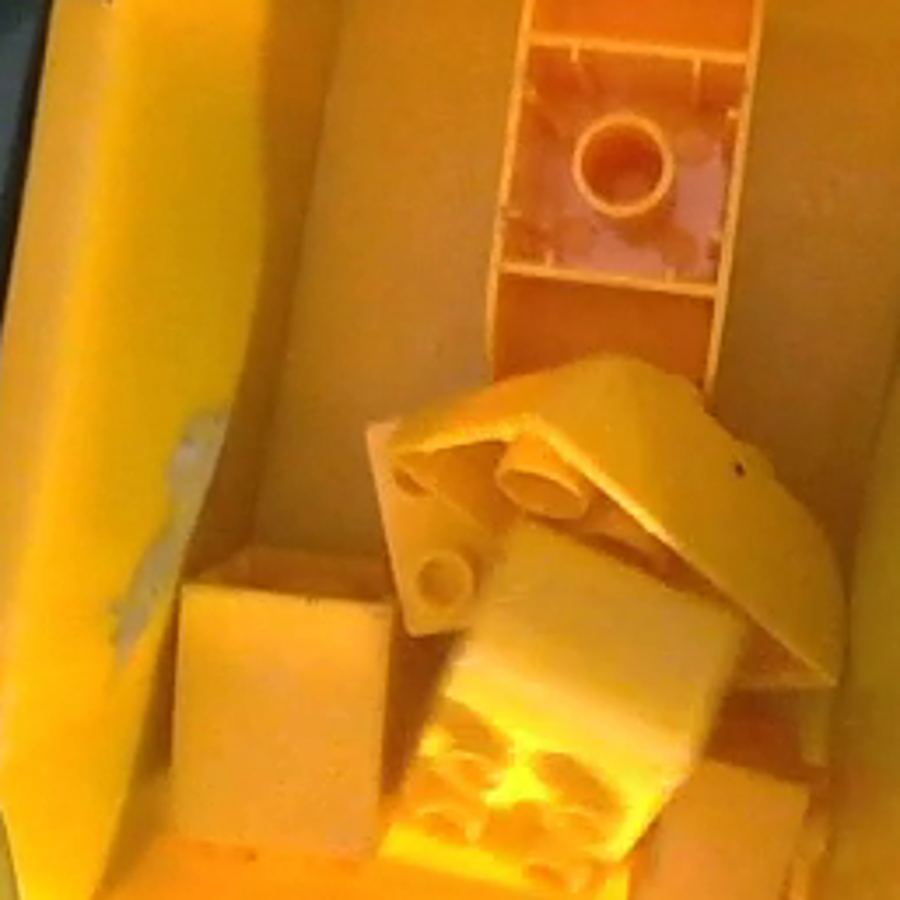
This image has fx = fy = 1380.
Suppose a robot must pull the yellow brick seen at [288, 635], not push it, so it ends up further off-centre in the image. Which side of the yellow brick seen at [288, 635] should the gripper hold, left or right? left
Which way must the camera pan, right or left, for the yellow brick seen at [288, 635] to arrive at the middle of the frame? left
